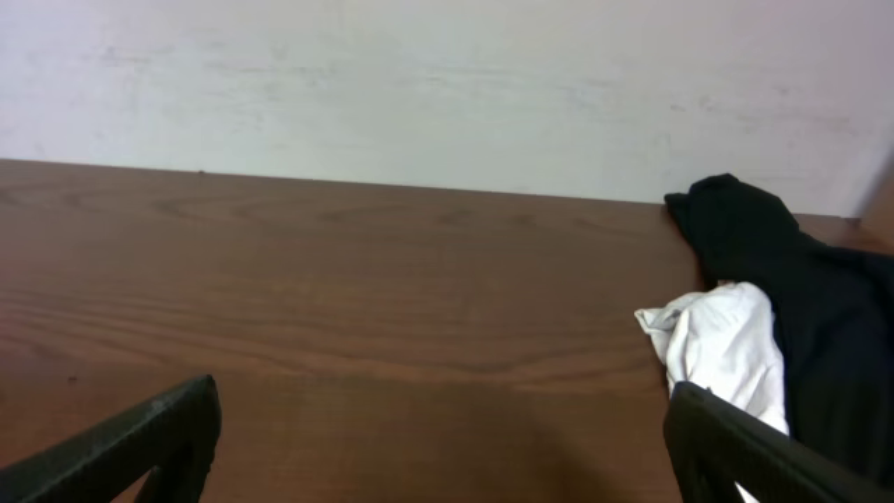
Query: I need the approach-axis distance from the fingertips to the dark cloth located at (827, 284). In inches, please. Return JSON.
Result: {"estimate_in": 10.0}
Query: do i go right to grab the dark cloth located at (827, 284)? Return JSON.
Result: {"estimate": true}
